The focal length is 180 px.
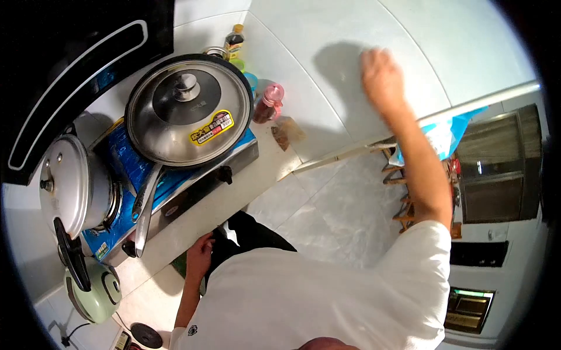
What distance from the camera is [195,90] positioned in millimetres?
328

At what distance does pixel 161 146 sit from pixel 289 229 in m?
1.277

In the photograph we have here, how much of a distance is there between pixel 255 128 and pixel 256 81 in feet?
0.613

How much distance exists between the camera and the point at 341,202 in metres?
1.695

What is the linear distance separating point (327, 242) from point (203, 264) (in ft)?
4.642

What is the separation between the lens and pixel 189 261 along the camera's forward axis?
427 millimetres

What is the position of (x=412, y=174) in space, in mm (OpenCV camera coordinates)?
(245, -12, 266)

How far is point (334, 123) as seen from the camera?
48.4 centimetres

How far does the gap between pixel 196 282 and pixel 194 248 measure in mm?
101

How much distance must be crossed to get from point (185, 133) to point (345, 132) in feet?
1.425

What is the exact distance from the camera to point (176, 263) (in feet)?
1.696

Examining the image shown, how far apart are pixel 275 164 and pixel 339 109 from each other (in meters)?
0.332

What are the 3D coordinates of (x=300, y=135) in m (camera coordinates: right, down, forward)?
(0.073, -0.158, 0.607)

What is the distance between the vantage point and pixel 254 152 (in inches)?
23.60

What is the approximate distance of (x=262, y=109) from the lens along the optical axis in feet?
2.132

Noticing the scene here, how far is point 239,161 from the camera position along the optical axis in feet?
1.892

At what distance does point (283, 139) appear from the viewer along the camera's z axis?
69.1 cm

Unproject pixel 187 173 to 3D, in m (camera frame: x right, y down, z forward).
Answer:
(-0.260, -0.022, 0.462)
